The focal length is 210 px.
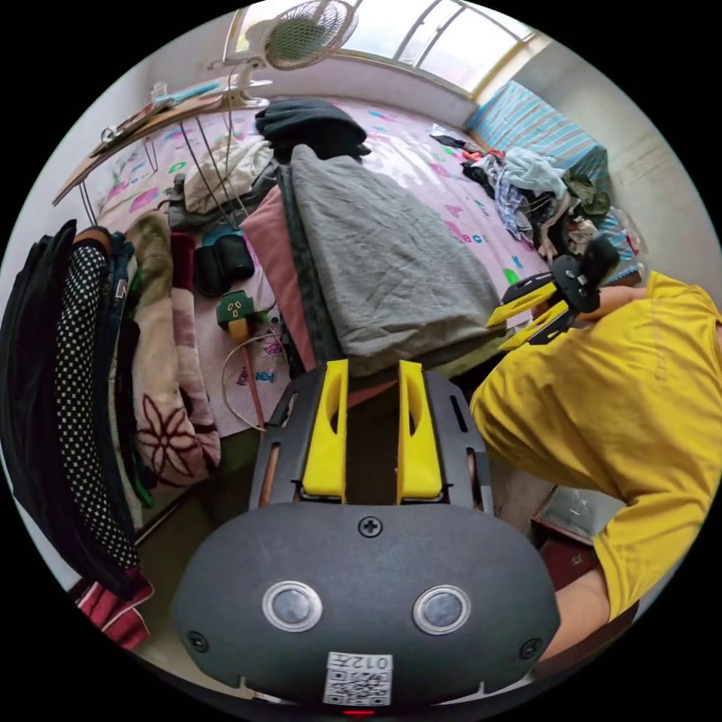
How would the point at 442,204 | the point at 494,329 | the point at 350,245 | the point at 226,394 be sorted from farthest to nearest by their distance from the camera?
the point at 442,204, the point at 226,394, the point at 494,329, the point at 350,245

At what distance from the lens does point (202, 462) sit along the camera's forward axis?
0.869 feet

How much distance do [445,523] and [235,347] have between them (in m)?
0.491

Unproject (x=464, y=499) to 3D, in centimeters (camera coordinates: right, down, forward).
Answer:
(3.4, 4.3, 5.7)

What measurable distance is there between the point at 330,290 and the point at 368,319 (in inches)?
1.96

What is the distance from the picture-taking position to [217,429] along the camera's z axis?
0.379 m

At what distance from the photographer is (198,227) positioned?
41.1 cm

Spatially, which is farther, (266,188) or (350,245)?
(266,188)

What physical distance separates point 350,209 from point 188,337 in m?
0.391

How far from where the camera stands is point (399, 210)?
27.7cm

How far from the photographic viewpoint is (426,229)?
0.936 feet

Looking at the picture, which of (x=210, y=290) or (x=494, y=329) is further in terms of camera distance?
(x=210, y=290)

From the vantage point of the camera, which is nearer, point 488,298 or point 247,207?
point 488,298

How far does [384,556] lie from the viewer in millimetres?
40

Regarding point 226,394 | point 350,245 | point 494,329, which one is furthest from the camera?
point 226,394

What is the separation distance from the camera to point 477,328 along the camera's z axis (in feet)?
0.915

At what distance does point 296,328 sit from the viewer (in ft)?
0.855

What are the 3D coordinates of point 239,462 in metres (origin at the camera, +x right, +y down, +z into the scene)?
(-0.260, 0.200, 0.379)

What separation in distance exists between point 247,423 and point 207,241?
1.664 feet

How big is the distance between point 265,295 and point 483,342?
18.31 inches

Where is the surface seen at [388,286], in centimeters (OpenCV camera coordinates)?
(3.0, -9.5, 23.5)

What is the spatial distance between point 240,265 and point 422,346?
0.456 meters

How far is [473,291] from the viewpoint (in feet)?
0.939
